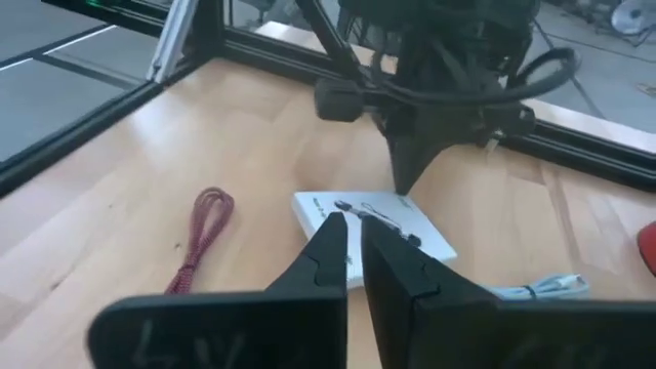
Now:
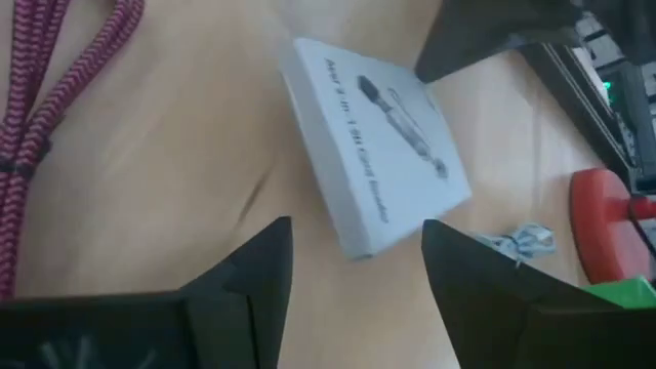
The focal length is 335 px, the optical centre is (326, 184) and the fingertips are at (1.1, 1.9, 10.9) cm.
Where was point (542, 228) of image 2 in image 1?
[572, 274]
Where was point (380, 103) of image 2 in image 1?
[352, 210]
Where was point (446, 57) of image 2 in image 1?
[403, 176]
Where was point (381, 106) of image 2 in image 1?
[353, 212]
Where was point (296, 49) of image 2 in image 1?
[296, 197]
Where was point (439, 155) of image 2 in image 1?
[411, 232]
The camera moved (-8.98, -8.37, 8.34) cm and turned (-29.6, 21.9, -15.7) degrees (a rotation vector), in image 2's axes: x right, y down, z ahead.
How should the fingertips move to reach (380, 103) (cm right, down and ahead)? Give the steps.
Match in image 1: (352, 210)
Lens distortion: small
Without the rotation = (352, 210) rotated by (29.6, -21.9, 15.7) degrees = (233, 11)
Parallax in x = 233 - 380 = -147 px
Pixels from centre = 233 - 326 = -93 px
Depth = (focal length * move right - pixels from centre * move ahead) / parallax = (335 * (-8.98) - (-93) * 8.34) / (-147) = (-3008.3 - (-775.62)) / (-147) = -2232.68 / (-147) = 15.2 cm
Right of the camera = (x - centre x) * depth / focal length = (380 - 326) * 15.2 / 335 = 2.5 cm
Down from the camera = (y - centre y) * depth / focal length = (103 - 184) * 15.2 / 335 = -3.7 cm
Offset = (right, down, depth) - fingertips = (2.5, -3.7, 15.2) - (1.1, 1.9, 10.9) = (1.4, -5.6, 4.3) cm
Would the fingertips close on that exact spot? no
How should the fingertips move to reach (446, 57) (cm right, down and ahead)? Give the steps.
Match in image 1: (403, 176)
Lens distortion: small
Without the rotation = (403, 176) rotated by (29.6, -21.9, 15.7) degrees = (300, -8)
Parallax in x = 300 - 446 = -146 px
Pixels from centre = 300 - 326 = -26 px
Depth = (focal length * move right - pixels from centre * move ahead) / parallax = (335 * (-8.98) - (-26) * 8.34) / (-146) = (-3008.3 - (-216.84)) / (-146) = -2791.46 / (-146) = 19.1 cm
Right of the camera = (x - centre x) * depth / focal length = (446 - 326) * 19.1 / 335 = 6.8 cm
Down from the camera = (y - centre y) * depth / focal length = (57 - 184) * 19.1 / 335 = -7.2 cm
Offset = (right, down, depth) - fingertips = (6.8, -7.2, 19.1) - (1.1, 1.9, 10.9) = (5.7, -9.1, 8.2) cm
Would the fingertips close on that exact spot? no
